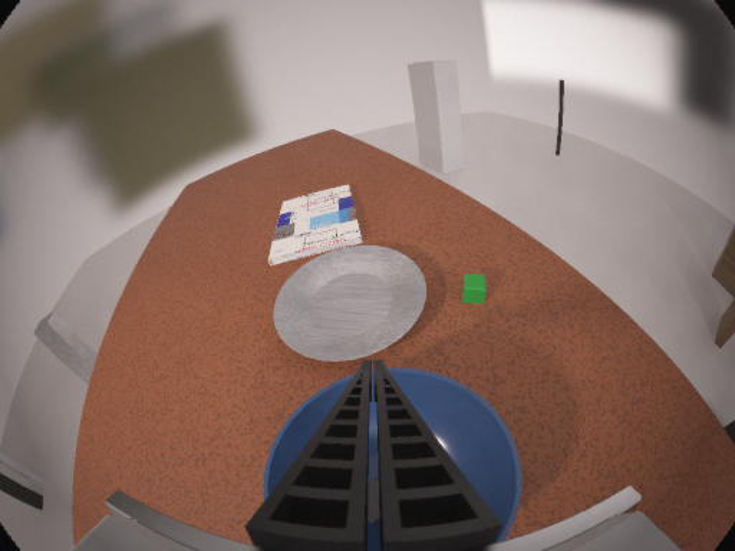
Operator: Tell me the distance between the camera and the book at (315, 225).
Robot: 39.6 cm
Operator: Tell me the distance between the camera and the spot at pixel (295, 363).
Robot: 23.6 cm
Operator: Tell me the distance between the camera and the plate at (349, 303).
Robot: 27.6 cm
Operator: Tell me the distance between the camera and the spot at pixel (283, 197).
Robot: 53.9 cm
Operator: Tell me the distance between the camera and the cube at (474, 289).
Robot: 23.8 cm
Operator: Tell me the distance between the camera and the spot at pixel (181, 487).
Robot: 14.7 cm
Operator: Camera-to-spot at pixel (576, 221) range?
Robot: 156.7 cm
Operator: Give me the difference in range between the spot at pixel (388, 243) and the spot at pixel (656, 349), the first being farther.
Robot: 19.5 cm
